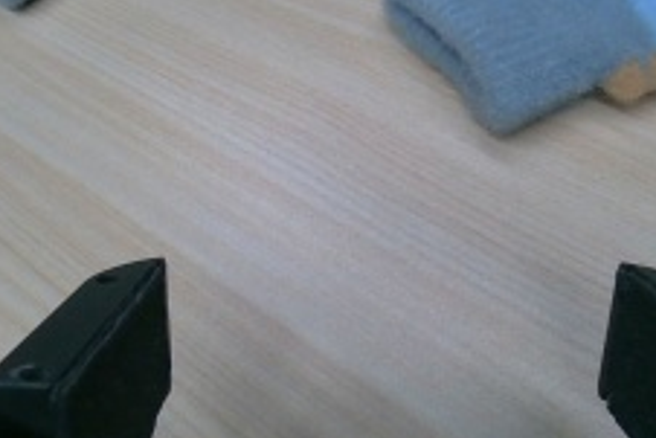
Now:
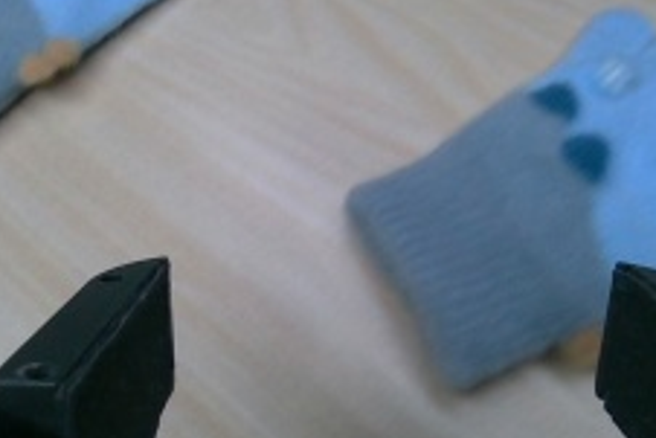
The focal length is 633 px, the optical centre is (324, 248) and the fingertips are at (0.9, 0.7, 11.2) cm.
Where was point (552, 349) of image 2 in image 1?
[597, 86]
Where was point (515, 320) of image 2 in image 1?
[558, 55]
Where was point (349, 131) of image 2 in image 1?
out of view
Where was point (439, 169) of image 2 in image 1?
out of view
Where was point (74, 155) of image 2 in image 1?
[125, 6]
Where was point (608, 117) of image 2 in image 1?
out of view
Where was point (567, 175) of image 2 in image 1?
out of view
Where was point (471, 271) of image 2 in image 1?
[510, 20]
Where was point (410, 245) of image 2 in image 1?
[448, 5]
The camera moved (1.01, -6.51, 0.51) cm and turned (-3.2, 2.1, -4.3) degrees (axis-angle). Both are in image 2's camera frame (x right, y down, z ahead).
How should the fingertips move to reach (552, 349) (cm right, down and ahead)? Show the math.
In image 1: (597, 86)
Lens distortion: small
Corrected for the turn = (597, 86) rotated by (3.2, -2.1, 4.3) degrees = (586, 71)
Shift in y = 71 - 349 = -278 px
Pixels from centre = 71 - 248 = -177 px
Depth = (focal length · move down - pixels from centre · move ahead) / shift = (633 · (-6.51) - (-177) · 0.51) / (-278) = (-4120.83 - (-90.27)) / (-278) = -4030.56 / (-278) = 14.5 cm
Right of the camera = (x - centre x) · depth / focal length = (552 - 324) · 14.5 / 633 = 5.2 cm
Down from the camera = (y - centre y) · depth / focal length = (349 - 248) · 14.5 / 633 = 2.3 cm
From the fingertips = (right, down, depth) - fingertips = (5.2, 2.3, 14.5) - (0.9, 0.7, 11.2) = (4.3, 1.6, 3.3) cm
Between the fingers? no
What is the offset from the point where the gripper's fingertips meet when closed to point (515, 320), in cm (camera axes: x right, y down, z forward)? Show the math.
In image 1: (558, 55)
Lens distortion: small
Corrected for the turn = (558, 55) rotated by (3.2, -2.1, 4.3) degrees = (551, 36)
Shift in y = 36 - 320 = -284 px
Pixels from centre = 36 - 248 = -212 px
Depth = (focal length · move down - pixels from centre · move ahead) / shift = (633 · (-6.51) - (-212) · 0.51) / (-284) = (-4120.83 - (-108.12)) / (-284) = -4012.71 / (-284) = 14.1 cm
Right of the camera = (x - centre x) · depth / focal length = (515 - 324) · 14.1 / 633 = 4.3 cm
Down from the camera = (y - centre y) · depth / focal length = (320 - 248) · 14.1 / 633 = 1.6 cm
From the fingertips = (right, down, depth) - fingertips = (4.3, 1.6, 14.1) - (0.9, 0.7, 11.2) = (3.4, 0.9, 2.9) cm
Between the fingers? no
